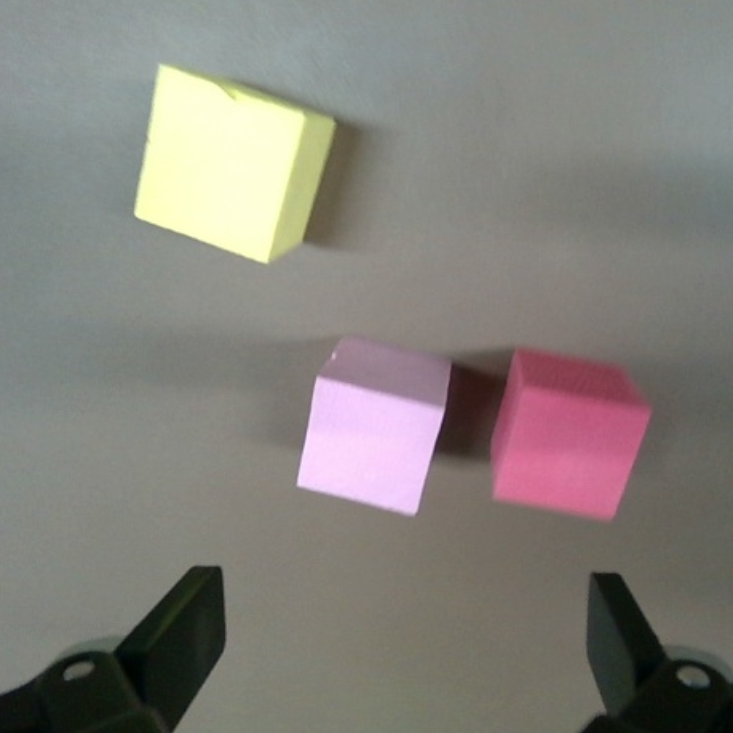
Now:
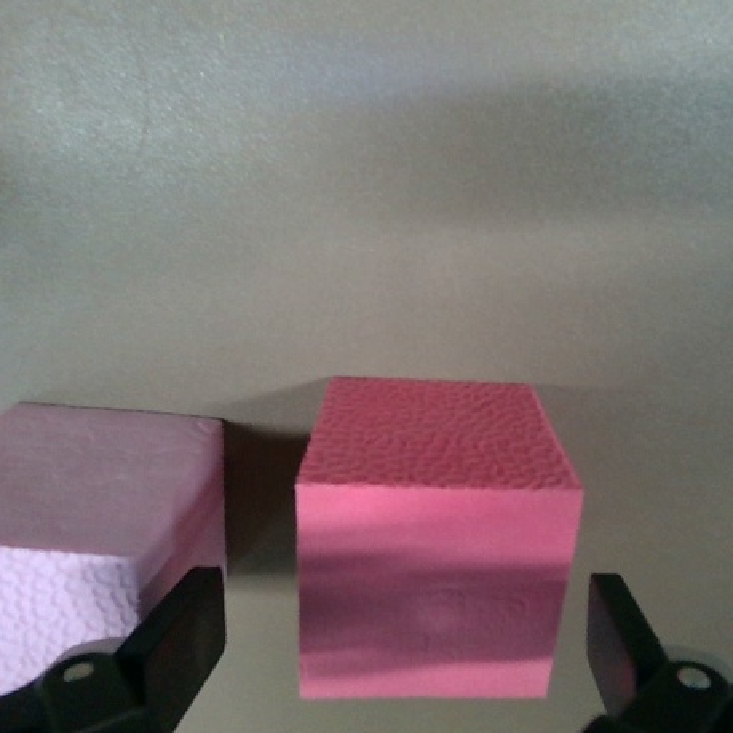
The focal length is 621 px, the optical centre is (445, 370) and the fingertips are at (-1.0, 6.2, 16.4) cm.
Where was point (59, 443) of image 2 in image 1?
[383, 357]
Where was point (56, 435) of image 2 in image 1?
[376, 352]
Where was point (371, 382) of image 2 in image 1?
[537, 350]
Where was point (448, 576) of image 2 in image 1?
[578, 444]
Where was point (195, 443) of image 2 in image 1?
[444, 368]
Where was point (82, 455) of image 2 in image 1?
[396, 364]
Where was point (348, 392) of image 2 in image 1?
[528, 354]
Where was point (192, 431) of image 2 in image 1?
[441, 363]
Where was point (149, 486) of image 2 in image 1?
[432, 382]
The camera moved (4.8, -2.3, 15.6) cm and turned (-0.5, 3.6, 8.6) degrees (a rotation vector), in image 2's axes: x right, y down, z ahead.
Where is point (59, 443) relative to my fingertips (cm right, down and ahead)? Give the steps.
In image 1: (383, 357)
Lens distortion: small
Corrected for the turn = (383, 357) rotated by (0.5, -3.6, -8.6) degrees = (342, 364)
Parallax in x = 342 - 59 = 283 px
Pixels from centre = 342 - 445 = -103 px
Depth = (focal length * move right - pixels from centre * move ahead) / parallax = (621 * 4.8 - (-103) * 15.6) / 283 = (2980.8 - (-1606.8)) / 283 = 4587.6 / 283 = 16.2 cm
Right of the camera = (x - centre x) * depth / focal length = (59 - 445) * 16.2 / 621 = -10.1 cm
Down from the camera = (y - centre y) * depth / focal length = (443 - 370) * 16.2 / 621 = 1.9 cm
From the fingertips = (right, down, depth) - fingertips = (-10.1, 1.9, 16.2) - (-1.0, 6.2, 16.4) = (-9.1, -4.3, -0.2) cm
Between the fingers? no
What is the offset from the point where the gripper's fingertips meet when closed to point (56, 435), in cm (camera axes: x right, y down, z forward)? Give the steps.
In image 1: (376, 352)
Lens distortion: small
Corrected for the turn = (376, 352) rotated by (0.5, -3.6, -8.6) degrees = (334, 360)
Parallax in x = 334 - 56 = 278 px
Pixels from centre = 334 - 445 = -111 px
Depth = (focal length * move right - pixels from centre * move ahead) / parallax = (621 * 4.8 - (-111) * 15.6) / 278 = (2980.8 - (-1731.6)) / 278 = 4712.4 / 278 = 17.0 cm
Right of the camera = (x - centre x) * depth / focal length = (56 - 445) * 17.0 / 621 = -10.6 cm
Down from the camera = (y - centre y) * depth / focal length = (435 - 370) * 17.0 / 621 = 1.8 cm
From the fingertips = (right, down, depth) - fingertips = (-10.6, 1.8, 17.0) - (-1.0, 6.2, 16.4) = (-9.6, -4.4, 0.6) cm
Between the fingers? no
